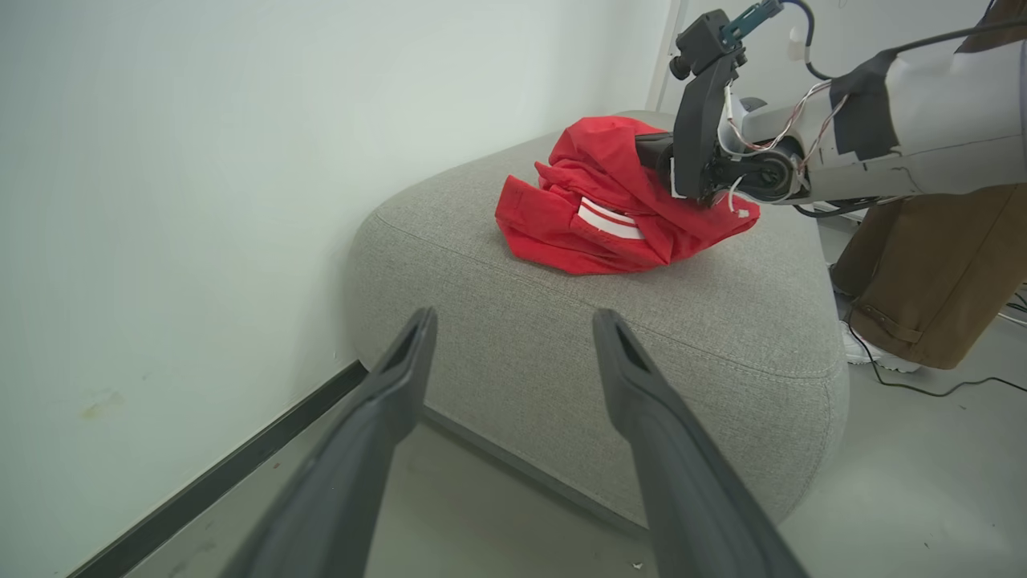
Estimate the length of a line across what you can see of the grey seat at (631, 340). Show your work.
Real size ≈ 52.3 cm
Opposite edges: (349, 251), (847, 409)
Apparent size = sqrt((847 - 349)^2 + (409 - 251)^2) = 522 px
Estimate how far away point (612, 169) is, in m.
0.335
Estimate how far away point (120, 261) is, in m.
0.309
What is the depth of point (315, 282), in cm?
50.2
